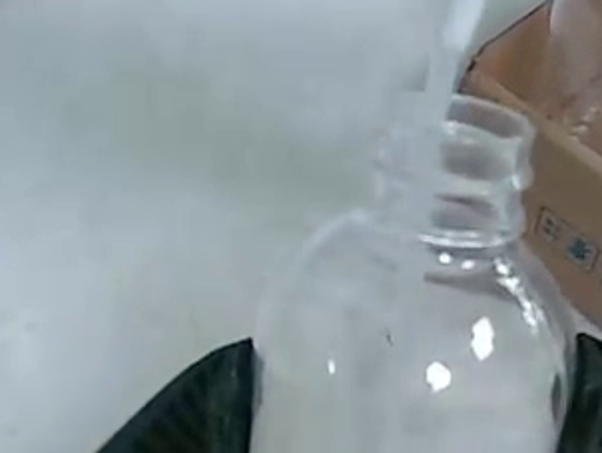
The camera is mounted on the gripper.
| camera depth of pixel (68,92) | 11.6 in |
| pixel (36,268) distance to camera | 10.0 in |
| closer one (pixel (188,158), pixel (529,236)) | pixel (529,236) |
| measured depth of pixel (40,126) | 11.3 in |
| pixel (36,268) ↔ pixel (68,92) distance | 2.6 in |
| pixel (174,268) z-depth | 10.0 in |
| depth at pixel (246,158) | 10.9 in |
